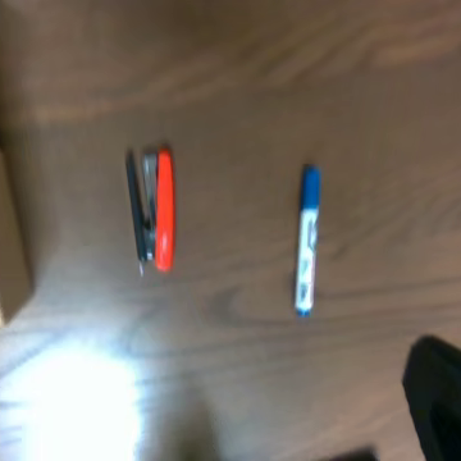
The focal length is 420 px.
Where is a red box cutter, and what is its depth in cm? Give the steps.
Location: (153, 223)
Edge pixels: (147, 152), (159, 269)
Span in pixels = sqrt((159 - 147)**2 + (269 - 152)**2) = 118 px
Physical span ~ 10.6 cm
Depth = focal length * physical span / span in pixels = 420 * 10.6 / 118 = 37.7 cm
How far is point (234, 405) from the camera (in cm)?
40.6
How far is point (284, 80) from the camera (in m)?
0.396
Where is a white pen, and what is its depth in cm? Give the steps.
Location: (311, 178)
Edge pixels: (302, 315), (312, 167)
Span in pixels = sqrt((312 - 302)**2 + (315 - 167)**2) = 148 px
Physical span ~ 14.1 cm
Depth = focal length * physical span / span in pixels = 420 * 14.1 / 148 = 40.0 cm
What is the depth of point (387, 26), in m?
0.408
